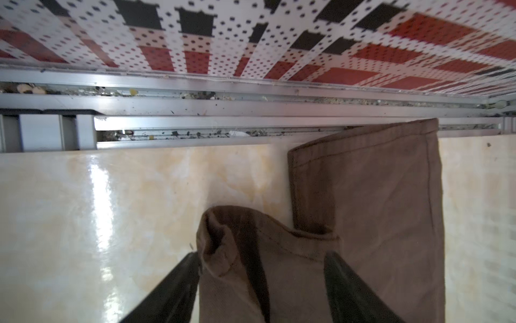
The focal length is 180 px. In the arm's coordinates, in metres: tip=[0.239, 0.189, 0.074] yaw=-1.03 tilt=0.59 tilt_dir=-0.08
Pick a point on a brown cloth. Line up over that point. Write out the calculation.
Brown cloth: at (366, 189)
Where the gripper would land: (234, 224)
Error right in the picture ≈ 0.146 m
Error up in the picture ≈ 0.020 m
Picture right, in the arm's axes = (cos(yaw), sin(yaw)) = (cos(-1.03), sin(-1.03)) = (0.515, -0.857)
Picture up, in the arm's axes = (-sin(yaw), cos(yaw)) = (0.857, 0.515)
Move = error right × picture right + error up × picture up = 0.146 × (0.515, -0.857) + 0.020 × (0.857, 0.515) = (0.092, -0.115) m
Target = tip + move = (0.239, 0.189) + (0.092, -0.115) = (0.331, 0.074) m
Length of the move = √(0.092² + (-0.115)²) = 0.147 m
Lined up before the move (within 0.02 m)? 0.147 ≥ 0.02, so no
